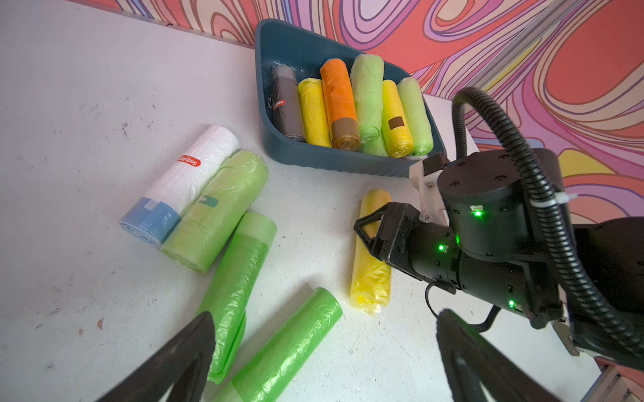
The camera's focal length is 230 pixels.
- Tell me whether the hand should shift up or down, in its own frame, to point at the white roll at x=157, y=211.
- Down.
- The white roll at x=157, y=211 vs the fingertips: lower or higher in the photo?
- Higher.
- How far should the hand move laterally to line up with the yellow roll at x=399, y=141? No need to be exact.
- Right by 125 mm.
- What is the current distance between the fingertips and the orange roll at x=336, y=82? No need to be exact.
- Around 353 mm.
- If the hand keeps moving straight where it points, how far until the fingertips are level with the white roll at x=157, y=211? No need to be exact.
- Around 124 mm.
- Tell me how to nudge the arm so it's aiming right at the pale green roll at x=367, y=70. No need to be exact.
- Right by 78 mm, up by 96 mm.
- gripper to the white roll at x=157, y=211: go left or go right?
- Left.
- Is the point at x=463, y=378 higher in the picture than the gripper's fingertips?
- No.
